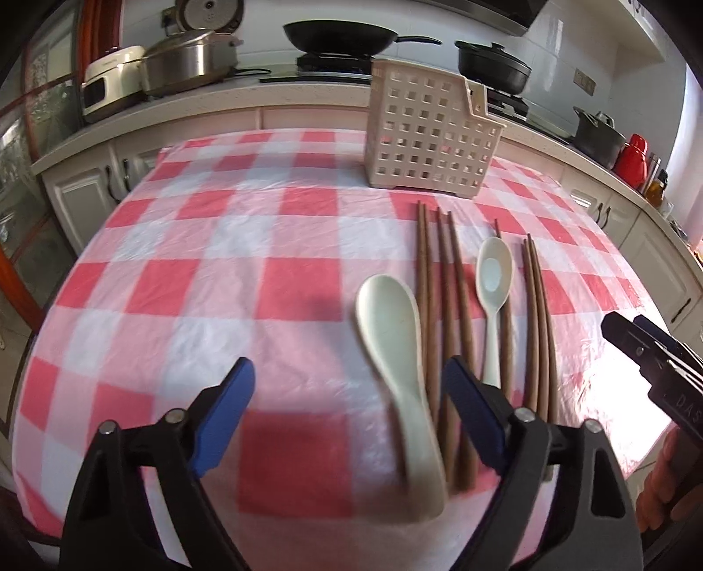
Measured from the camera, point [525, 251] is 0.24 metres away.
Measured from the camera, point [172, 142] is 0.41 metres away.
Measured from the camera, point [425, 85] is 0.20 metres away.
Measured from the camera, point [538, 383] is 0.14 metres away.
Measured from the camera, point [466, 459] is 0.11 metres away.
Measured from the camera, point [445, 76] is 0.19 metres away.
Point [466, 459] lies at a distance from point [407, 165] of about 0.28 metres.
